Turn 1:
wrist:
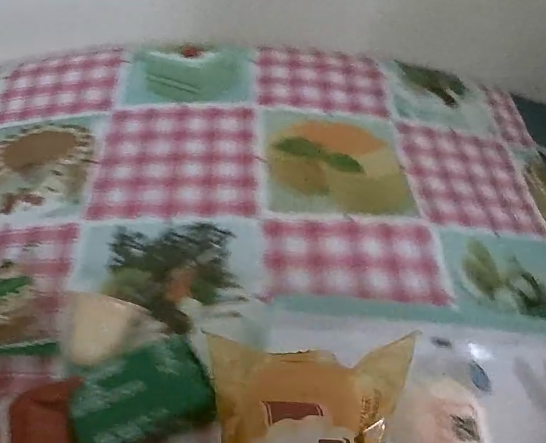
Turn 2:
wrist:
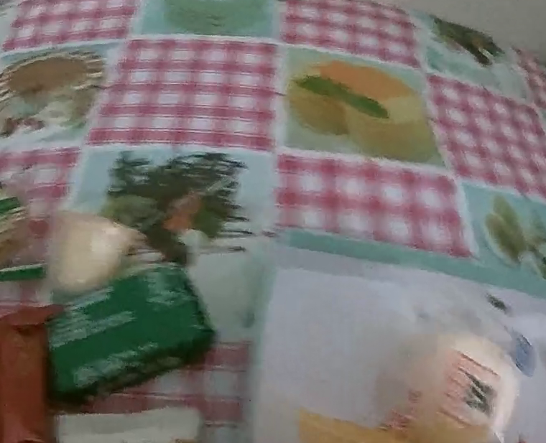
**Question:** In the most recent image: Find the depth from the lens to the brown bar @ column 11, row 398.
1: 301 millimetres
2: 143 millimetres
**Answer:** 2

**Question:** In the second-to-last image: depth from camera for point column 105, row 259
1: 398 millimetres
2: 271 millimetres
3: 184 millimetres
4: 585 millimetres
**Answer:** 2

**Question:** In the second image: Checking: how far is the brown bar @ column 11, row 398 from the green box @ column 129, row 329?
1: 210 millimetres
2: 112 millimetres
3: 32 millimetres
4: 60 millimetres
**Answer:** 4

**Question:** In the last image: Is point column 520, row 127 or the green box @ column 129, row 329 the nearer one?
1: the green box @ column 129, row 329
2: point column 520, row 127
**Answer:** 1

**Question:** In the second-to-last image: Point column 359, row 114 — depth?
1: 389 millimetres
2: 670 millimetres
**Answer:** 1

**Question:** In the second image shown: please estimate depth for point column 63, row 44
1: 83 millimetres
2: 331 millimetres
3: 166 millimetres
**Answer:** 2

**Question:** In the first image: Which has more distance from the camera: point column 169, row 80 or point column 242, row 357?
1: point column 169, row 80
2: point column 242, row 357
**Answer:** 1

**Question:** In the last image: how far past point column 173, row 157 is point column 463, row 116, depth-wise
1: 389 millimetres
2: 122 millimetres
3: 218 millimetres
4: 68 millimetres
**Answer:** 4

